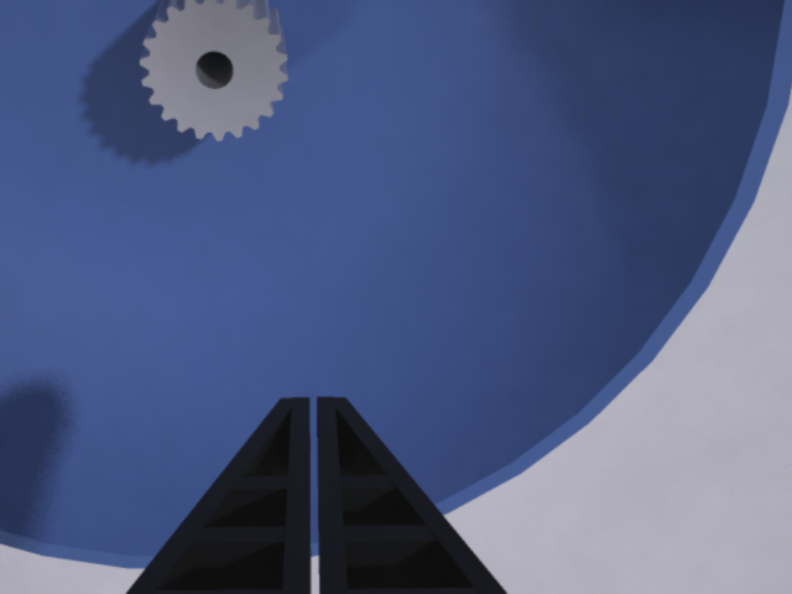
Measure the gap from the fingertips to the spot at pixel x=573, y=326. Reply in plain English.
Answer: The gap from the gripper tips to the spot at pixel x=573, y=326 is around 7.1 cm.
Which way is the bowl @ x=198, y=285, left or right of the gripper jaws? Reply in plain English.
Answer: With the gripper as reference, the bowl @ x=198, y=285 sits to the left.
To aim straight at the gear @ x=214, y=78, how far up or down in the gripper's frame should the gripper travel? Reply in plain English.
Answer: The gripper-frame vertical offset from the gripper line to the gear @ x=214, y=78 comes out to 2.6 cm up.
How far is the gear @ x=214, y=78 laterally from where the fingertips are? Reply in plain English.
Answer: To line the gripper up with the gear @ x=214, y=78, it needs to move 1.5 cm left.
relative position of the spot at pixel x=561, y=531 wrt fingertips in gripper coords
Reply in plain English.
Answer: For the jaws to reach the spot at pixel x=561, y=531, they need to travel 6.0 cm right, 8.8 cm down and 9.9 cm forward.
